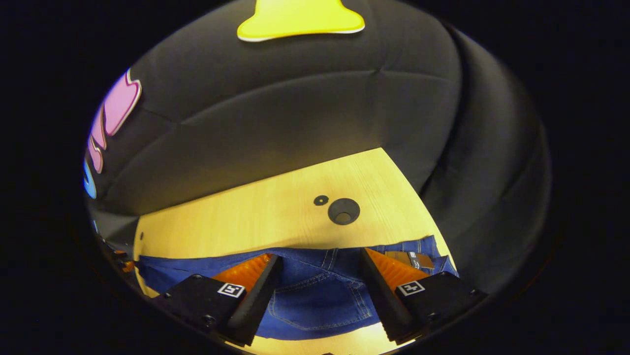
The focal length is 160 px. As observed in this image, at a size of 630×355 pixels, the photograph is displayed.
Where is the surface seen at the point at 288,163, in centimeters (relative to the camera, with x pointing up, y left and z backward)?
(3.8, 5.1, -29.2)

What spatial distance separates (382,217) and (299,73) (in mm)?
247

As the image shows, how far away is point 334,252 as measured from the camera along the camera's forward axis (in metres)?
0.175

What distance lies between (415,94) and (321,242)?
0.310m

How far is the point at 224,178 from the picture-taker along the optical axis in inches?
11.32

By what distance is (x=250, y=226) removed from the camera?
249 mm

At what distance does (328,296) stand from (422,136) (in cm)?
37.3

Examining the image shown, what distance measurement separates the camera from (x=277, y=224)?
241mm

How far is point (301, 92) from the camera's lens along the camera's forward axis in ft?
0.571

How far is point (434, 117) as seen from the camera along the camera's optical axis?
9.21 inches

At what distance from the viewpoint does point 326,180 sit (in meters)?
0.283

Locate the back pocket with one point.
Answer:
(315, 301)

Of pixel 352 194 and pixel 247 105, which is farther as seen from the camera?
pixel 352 194

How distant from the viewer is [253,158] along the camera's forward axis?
259 mm

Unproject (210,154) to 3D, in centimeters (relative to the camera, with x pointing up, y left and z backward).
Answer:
(5.3, 18.2, -22.4)

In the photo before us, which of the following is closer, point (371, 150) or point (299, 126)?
point (299, 126)

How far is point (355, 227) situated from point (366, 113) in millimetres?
196
